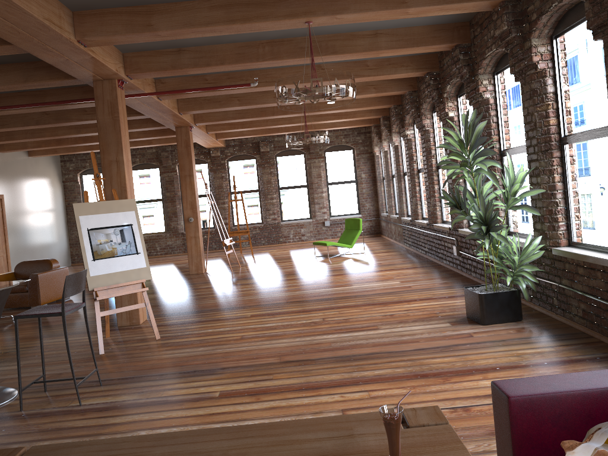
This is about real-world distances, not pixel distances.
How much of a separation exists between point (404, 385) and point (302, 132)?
239 inches

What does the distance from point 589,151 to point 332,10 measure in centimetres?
268

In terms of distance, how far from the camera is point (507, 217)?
21.2 feet

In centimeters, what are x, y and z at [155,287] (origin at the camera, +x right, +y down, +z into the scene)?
(-274, 154, 969)

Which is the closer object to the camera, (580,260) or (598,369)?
(598,369)

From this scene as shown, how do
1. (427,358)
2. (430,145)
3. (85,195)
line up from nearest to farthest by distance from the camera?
1. (427,358)
2. (85,195)
3. (430,145)

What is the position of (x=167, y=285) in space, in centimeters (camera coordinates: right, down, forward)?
(-251, 151, 969)

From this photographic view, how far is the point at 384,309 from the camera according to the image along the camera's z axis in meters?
6.14

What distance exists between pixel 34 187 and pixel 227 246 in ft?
18.0

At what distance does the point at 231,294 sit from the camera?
8115mm

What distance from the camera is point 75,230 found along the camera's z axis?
15757mm

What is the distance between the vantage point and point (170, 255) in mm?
15767

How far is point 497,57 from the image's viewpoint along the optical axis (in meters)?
6.18

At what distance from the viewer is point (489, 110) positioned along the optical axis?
6.49 m

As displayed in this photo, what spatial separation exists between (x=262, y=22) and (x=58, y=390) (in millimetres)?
3758

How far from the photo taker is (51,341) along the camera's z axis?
20.1 ft

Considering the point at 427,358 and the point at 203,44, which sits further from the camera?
the point at 203,44

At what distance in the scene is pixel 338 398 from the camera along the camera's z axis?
3.63 metres

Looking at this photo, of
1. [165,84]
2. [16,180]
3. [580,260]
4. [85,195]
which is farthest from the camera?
[16,180]

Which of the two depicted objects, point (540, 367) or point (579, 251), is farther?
point (579, 251)

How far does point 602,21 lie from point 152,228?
46.0ft

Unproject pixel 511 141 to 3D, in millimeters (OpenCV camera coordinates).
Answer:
(2456, -742, 6226)

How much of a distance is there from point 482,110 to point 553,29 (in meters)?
1.72
